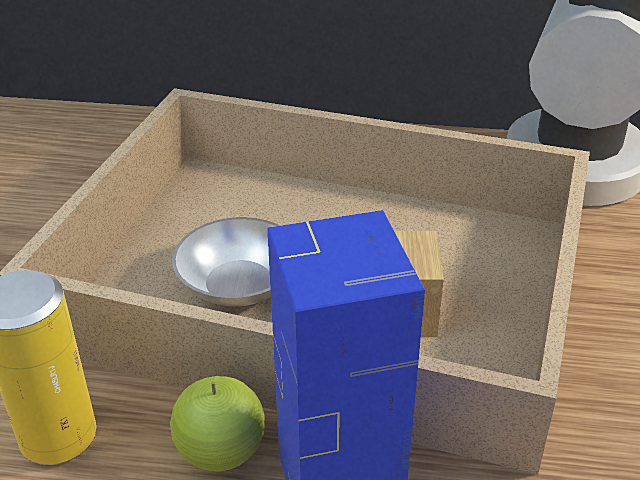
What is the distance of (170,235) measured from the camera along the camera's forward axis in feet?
2.580

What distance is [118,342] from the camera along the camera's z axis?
2.084 ft

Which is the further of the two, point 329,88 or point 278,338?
point 329,88

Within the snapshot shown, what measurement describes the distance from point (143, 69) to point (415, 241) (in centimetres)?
68.1

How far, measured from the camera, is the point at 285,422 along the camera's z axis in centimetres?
52.9

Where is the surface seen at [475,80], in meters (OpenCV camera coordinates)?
(0.209, -0.215, 1.166)

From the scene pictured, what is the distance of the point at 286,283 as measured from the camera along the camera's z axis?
1.431ft

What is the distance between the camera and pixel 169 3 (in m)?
1.160

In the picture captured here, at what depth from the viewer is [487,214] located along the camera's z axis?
0.809 metres

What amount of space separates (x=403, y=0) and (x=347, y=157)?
1.224 feet

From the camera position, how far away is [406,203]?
82.4 cm

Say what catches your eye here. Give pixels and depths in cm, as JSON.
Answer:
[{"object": "box", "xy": [344, 347], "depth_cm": 44.3}, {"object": "can", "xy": [42, 370], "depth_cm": 53.3}]

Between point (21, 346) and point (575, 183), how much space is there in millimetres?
455

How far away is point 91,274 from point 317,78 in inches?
21.85

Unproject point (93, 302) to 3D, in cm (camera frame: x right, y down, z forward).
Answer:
(-16.1, 4.5, 61.7)

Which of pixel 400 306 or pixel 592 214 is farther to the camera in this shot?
pixel 592 214

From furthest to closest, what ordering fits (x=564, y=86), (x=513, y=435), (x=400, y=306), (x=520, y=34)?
(x=520, y=34) → (x=564, y=86) → (x=513, y=435) → (x=400, y=306)

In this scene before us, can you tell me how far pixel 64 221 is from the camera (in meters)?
0.685
